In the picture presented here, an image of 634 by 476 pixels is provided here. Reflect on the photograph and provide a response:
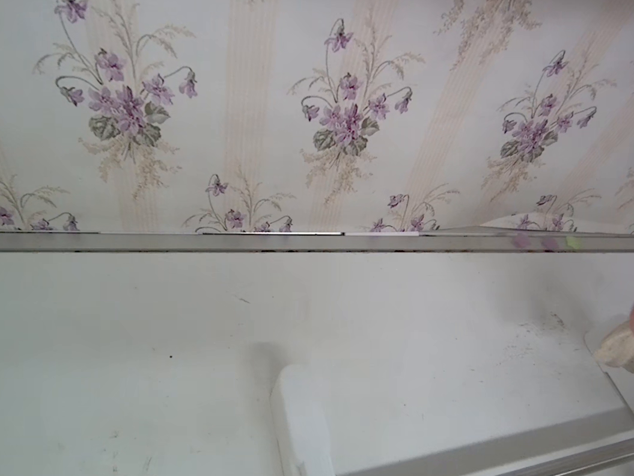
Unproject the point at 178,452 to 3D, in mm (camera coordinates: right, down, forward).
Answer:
(-110, 159, 304)

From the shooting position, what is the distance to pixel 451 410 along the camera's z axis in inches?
14.74

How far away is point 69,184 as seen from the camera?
401mm

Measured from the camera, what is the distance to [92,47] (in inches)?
12.96

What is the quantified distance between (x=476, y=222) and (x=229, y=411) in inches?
16.31

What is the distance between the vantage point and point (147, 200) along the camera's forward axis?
16.97 inches

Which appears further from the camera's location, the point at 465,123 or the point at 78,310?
the point at 465,123

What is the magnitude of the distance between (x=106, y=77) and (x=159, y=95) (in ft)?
0.141

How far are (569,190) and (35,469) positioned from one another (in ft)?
2.168

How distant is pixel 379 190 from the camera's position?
1.617 feet

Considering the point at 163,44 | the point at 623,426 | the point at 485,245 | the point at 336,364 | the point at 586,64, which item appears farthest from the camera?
the point at 485,245

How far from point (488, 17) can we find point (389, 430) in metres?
0.356

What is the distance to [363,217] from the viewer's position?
0.514 m

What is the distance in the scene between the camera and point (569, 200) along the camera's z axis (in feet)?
1.931

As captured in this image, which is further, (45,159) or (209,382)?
(45,159)

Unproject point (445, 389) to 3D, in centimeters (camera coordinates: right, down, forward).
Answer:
(12.4, 13.9, 38.8)

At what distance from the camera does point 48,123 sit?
1.182ft

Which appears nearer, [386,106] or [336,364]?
[336,364]

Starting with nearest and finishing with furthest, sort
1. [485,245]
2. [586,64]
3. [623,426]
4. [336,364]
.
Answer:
1. [336,364]
2. [623,426]
3. [586,64]
4. [485,245]

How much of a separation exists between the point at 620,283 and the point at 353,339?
15.42 inches

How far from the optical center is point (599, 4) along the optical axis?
396 millimetres

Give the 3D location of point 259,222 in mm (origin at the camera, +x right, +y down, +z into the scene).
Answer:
(-70, -16, 481)

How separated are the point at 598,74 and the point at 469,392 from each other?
0.341 meters
